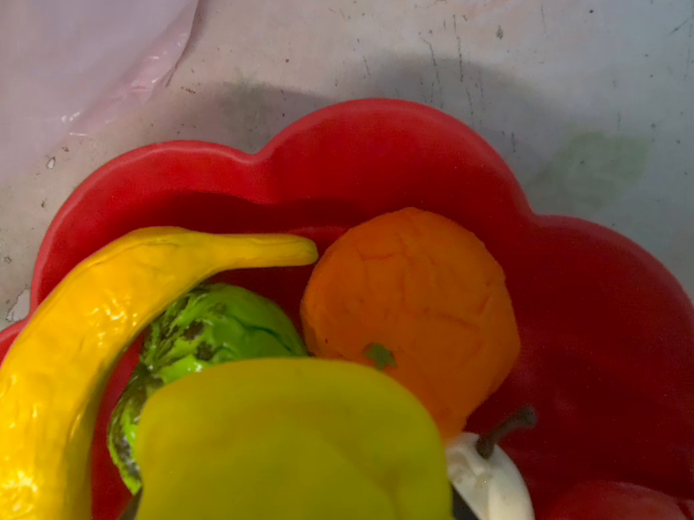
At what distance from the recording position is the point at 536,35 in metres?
0.198

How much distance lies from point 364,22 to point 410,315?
0.411 feet

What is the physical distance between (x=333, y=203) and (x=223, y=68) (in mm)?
80

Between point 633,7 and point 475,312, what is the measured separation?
0.155 m

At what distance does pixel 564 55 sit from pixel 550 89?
1.4 cm

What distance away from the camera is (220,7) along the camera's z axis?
0.186 m

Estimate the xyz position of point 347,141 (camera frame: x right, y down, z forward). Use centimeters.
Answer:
(-0.1, -3.6, 14.6)

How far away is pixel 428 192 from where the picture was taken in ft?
0.510

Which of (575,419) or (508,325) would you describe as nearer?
(508,325)

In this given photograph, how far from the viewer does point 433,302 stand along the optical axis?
13.0cm

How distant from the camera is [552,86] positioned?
199mm

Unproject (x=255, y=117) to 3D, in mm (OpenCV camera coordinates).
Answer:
(-40, -57, 189)

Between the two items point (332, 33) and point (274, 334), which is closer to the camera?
point (274, 334)

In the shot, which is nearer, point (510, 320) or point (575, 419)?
point (510, 320)

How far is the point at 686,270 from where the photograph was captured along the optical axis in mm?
205

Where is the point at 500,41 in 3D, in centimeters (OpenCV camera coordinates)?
(6.3, -8.6, 19.6)

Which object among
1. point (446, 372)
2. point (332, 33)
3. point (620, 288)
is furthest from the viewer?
point (332, 33)

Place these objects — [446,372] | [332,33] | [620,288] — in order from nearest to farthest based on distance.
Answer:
[446,372], [620,288], [332,33]

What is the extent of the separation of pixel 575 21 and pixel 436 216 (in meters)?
0.114

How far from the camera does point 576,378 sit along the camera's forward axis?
0.169m

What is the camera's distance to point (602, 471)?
161 mm

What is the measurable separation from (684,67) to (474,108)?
0.086 m

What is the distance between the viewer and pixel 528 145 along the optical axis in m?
0.199
